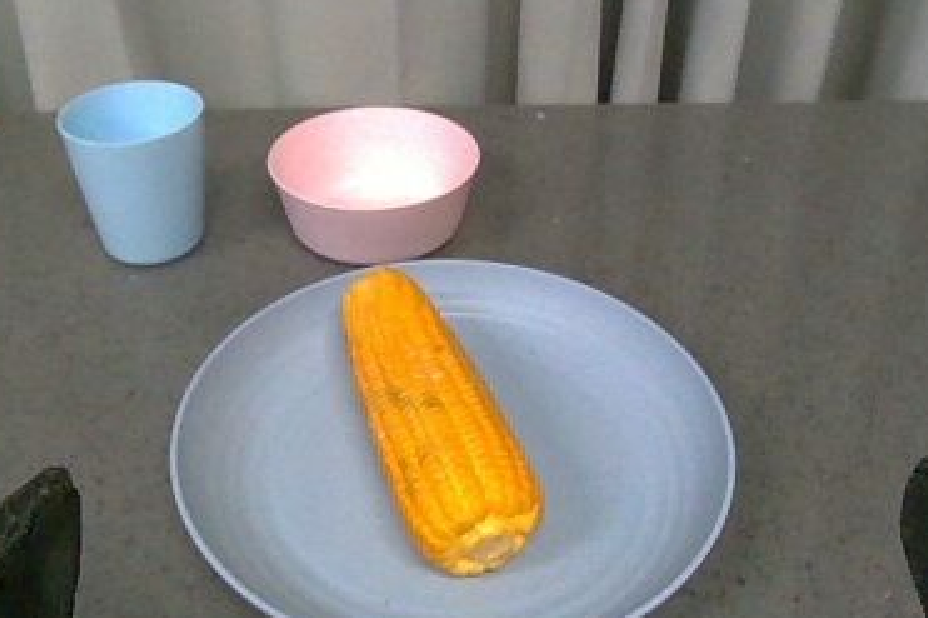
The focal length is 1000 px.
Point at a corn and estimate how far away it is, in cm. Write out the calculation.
Location: (464, 481)
Opposite edges: (379, 447), (489, 392)
Size in pixels = √((489 - 379)² + (447 - 392)²) = 123 px
Physical size ≈ 4.7 cm
Depth = focal length · physical size / size in pixels = 1000 · 4.7 / 123 = 38.2 cm
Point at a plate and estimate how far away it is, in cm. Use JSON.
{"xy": [619, 419], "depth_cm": 43.4}
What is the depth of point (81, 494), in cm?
41.2
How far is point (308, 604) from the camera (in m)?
0.35
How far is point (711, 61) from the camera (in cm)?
70.4
